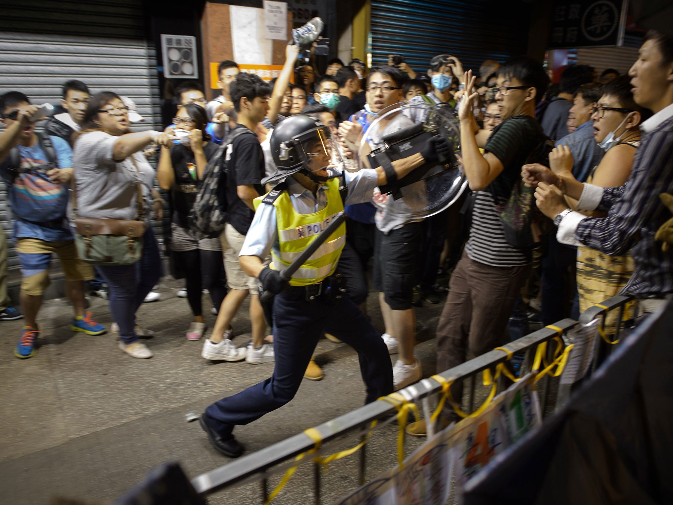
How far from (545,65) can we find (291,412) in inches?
426

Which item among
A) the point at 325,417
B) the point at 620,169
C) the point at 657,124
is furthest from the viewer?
the point at 325,417

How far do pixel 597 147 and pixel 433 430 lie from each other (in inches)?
126

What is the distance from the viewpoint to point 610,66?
13.8 m

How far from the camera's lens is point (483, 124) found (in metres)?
5.09

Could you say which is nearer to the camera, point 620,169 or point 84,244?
point 620,169

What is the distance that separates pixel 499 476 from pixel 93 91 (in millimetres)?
6157

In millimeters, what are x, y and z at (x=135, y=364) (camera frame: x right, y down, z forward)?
(-1637, 914, 4094)

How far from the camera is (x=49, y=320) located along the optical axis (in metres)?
4.87

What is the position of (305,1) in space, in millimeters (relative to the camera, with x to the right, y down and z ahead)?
(-447, -3655, 7312)

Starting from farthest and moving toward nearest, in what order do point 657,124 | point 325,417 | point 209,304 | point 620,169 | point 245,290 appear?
point 209,304 → point 245,290 → point 325,417 → point 620,169 → point 657,124

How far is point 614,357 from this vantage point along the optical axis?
111cm

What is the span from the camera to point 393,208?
345cm

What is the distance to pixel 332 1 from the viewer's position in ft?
25.5

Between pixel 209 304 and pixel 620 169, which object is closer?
pixel 620 169

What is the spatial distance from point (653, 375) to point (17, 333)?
197 inches

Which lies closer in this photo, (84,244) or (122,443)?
(122,443)

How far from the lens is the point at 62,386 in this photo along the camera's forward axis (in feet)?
12.3

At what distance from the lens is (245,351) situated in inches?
168

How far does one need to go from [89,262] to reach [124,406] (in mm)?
1147

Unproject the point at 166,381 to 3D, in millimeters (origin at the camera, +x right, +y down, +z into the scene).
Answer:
(-1312, 993, 3869)

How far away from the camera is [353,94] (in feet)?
20.2

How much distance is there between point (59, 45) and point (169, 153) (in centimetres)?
238
